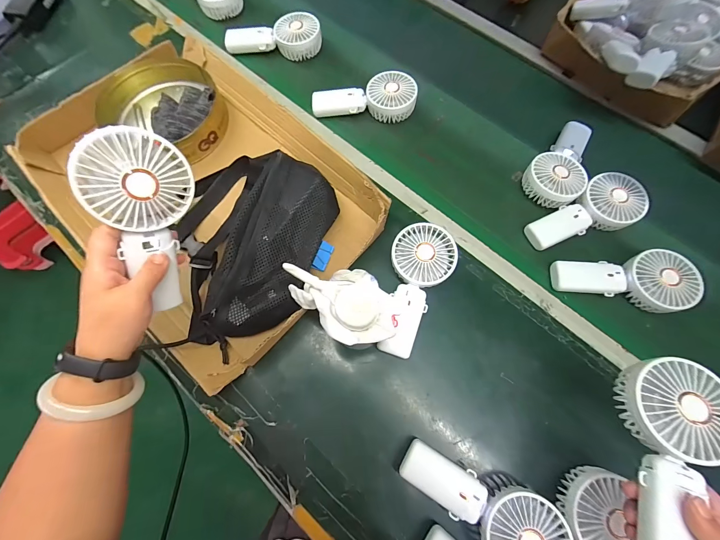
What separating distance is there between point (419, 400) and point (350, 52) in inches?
26.34

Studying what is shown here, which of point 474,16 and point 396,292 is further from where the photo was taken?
point 474,16

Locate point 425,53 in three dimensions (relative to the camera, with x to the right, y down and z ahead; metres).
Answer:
(0.151, -0.498, 0.703)

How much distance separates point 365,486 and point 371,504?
0.019 meters

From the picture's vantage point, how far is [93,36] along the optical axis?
0.646 m

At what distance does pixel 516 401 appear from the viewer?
403mm

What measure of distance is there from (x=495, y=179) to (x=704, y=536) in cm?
46.3

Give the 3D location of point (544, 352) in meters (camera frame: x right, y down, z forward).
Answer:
(0.248, 0.112, 0.414)

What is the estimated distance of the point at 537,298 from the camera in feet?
1.455

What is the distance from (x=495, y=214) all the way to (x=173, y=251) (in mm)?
467

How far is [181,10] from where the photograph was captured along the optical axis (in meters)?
0.763

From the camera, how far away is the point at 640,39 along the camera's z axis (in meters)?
0.558

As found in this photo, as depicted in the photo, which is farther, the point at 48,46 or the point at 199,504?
the point at 199,504

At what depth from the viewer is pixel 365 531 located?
35.2cm

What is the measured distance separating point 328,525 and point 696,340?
0.604 m

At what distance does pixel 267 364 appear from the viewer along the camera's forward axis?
41.2 centimetres

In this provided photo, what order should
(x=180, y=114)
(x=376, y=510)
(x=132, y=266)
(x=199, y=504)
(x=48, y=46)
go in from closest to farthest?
(x=132, y=266) < (x=376, y=510) < (x=180, y=114) < (x=48, y=46) < (x=199, y=504)

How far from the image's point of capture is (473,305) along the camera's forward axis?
432 mm

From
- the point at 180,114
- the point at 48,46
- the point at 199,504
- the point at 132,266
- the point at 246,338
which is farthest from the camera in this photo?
the point at 199,504

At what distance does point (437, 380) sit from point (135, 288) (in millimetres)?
361

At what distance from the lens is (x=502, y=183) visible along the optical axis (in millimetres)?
523

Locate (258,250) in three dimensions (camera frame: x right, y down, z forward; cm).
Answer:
(-13.3, -2.5, 40.1)

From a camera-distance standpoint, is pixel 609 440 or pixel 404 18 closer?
pixel 609 440
